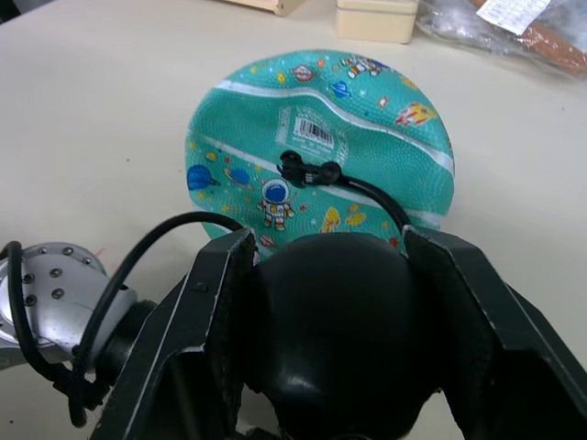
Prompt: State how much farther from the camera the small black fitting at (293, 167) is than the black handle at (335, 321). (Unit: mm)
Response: 162

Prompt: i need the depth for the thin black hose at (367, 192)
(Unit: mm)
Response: 211

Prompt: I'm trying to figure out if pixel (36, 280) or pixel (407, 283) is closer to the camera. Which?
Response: pixel (407, 283)

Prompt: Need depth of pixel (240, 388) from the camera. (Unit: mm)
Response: 73

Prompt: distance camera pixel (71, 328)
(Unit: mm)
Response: 174

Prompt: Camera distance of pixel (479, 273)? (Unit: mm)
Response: 65

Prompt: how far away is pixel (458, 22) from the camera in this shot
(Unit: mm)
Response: 457

